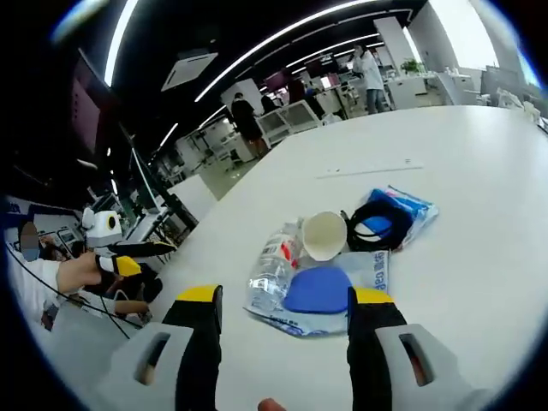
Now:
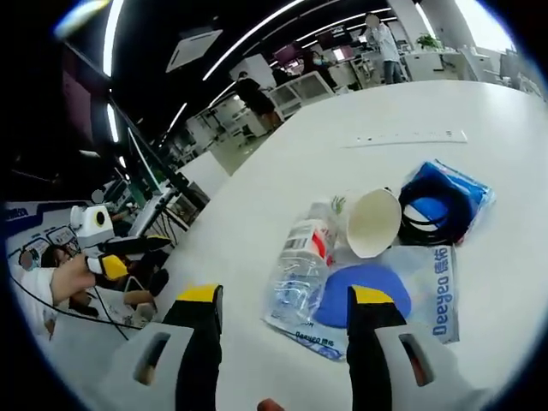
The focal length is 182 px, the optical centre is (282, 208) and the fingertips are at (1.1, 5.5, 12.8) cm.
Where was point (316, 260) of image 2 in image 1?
[283, 262]
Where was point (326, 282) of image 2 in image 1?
[292, 279]
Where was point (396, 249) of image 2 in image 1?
[346, 255]
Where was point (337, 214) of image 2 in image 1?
[299, 230]
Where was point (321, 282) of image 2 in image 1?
[288, 278]
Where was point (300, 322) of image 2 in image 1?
[273, 308]
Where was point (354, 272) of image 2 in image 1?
[314, 272]
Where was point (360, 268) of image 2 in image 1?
[319, 269]
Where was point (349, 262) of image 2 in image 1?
[311, 265]
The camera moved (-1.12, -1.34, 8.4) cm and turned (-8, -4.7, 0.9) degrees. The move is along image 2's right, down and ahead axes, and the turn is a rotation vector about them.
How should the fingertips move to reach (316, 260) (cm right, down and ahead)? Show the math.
Same point in image 1: (283, 262)
Lens distortion: small
With the camera's turn undone = (283, 262) rotated by (8, 4.7, -0.9) degrees = (298, 235)
Parallax in y = 235 - 260 = -25 px
Pixels from centre = 235 - 208 = 27 px
Depth = (focal length * move down - pixels from centre * move ahead) / parallax = (182 * (-1.34) - 27 * 8.4) / (-25) = (-243.88 - 226.8) / (-25) = -470.68 / (-25) = 18.8 cm
Right of the camera ~ 3.7 cm
Down from the camera ~ 5.6 cm
From the fingertips = (right, down, depth) - fingertips = (3.7, 5.6, 18.8) - (1.1, 5.5, 12.8) = (2.6, 0.1, 6.0) cm
Between the fingers? no
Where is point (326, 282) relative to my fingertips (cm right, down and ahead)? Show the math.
Same point in image 1: (292, 279)
Lens distortion: small
With the camera's turn undone = (292, 279) rotated by (8, 4.7, -0.9) degrees = (307, 251)
Parallax in y = 251 - 282 = -31 px
Pixels from centre = 251 - 208 = 43 px
Depth = (focal length * move down - pixels from centre * move ahead) / parallax = (182 * (-1.34) - 43 * 8.4) / (-31) = (-243.88 - 361.2) / (-31) = -605.08 / (-31) = 19.5 cm
Right of the camera ~ 5.2 cm
Down from the camera ~ 8.5 cm
From the fingertips = (right, down, depth) - fingertips = (5.2, 8.5, 19.5) - (1.1, 5.5, 12.8) = (4.1, 3.0, 6.7) cm
Between the fingers? no
